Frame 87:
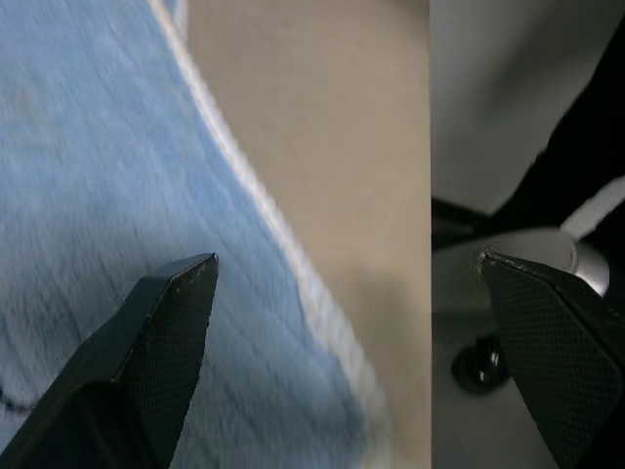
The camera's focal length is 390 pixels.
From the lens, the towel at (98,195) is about 0.129 m away.
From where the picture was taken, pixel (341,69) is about 0.226 m away.
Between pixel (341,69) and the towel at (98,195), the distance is 0.157 m.
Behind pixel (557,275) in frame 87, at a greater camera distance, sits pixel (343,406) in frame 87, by 0.035 m.
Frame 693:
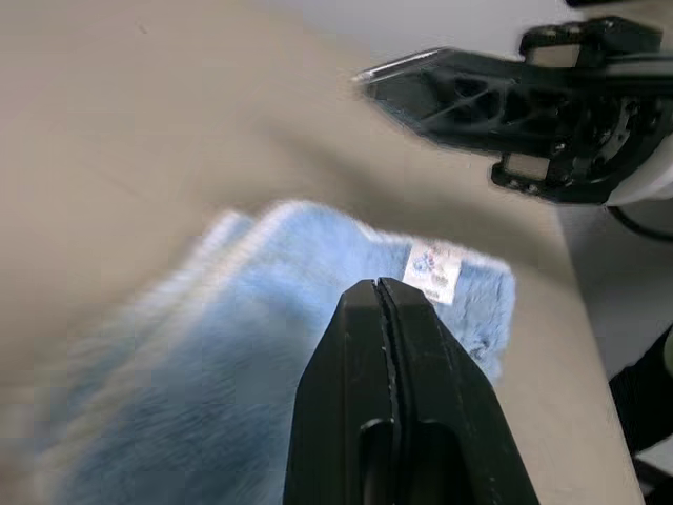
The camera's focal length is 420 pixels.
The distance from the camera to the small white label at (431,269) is 0.207 m.
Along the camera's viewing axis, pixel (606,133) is 0.145 m out.
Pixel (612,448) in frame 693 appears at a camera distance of 0.203 m.
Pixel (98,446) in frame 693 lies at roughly 0.119 m from the camera.
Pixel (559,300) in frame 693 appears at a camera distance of 0.281 m.
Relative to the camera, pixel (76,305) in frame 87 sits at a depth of 0.109 m.
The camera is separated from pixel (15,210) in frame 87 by 0.115 m.
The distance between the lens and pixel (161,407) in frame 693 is 0.131 m.
